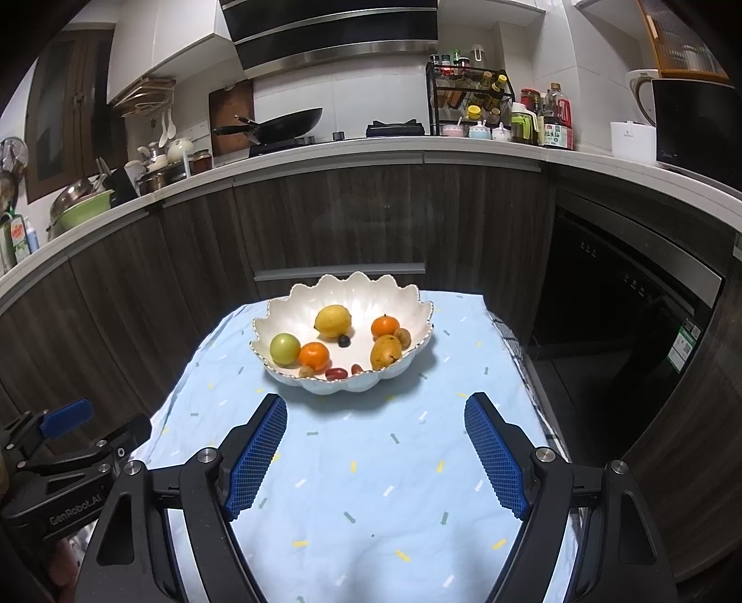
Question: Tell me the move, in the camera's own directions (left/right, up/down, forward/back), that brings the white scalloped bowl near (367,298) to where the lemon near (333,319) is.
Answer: Left: 2.0 in, down: 1.5 in, back: 3.1 in.

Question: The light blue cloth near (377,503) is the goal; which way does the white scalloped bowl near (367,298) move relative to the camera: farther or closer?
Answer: Closer.

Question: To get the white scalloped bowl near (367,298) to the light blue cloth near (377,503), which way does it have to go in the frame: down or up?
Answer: Down.

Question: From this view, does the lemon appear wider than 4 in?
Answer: No.

